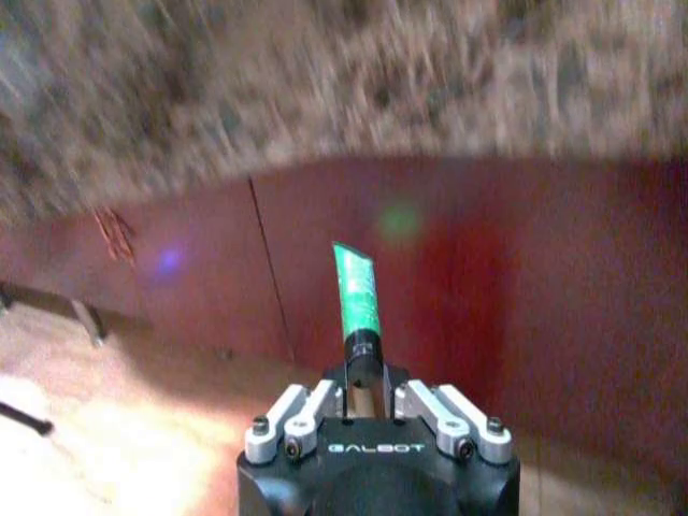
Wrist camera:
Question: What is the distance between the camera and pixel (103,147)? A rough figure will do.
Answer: About 40 cm

